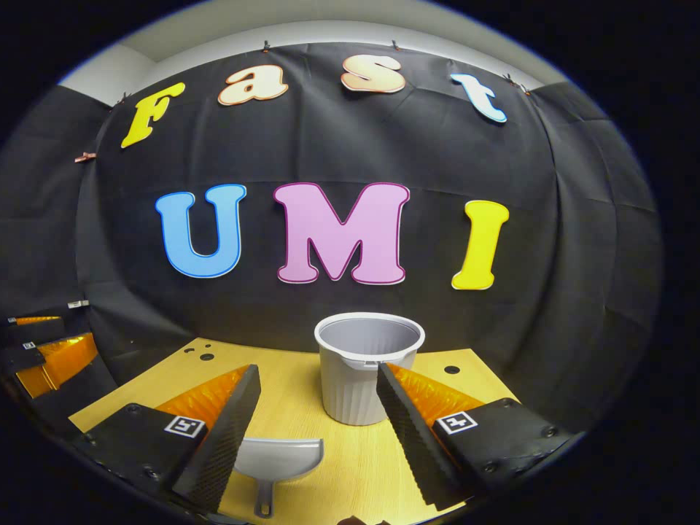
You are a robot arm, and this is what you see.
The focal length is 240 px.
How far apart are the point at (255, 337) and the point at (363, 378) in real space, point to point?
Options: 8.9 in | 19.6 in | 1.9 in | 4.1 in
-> 19.6 in
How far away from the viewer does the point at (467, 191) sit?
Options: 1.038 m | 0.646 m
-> 0.646 m
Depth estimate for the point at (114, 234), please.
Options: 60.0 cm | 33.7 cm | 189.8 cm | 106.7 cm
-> 60.0 cm
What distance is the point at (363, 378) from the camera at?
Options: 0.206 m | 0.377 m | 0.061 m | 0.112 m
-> 0.377 m
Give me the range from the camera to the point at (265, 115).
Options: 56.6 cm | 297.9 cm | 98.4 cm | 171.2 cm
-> 56.6 cm
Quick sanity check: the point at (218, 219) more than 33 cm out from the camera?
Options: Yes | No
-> Yes
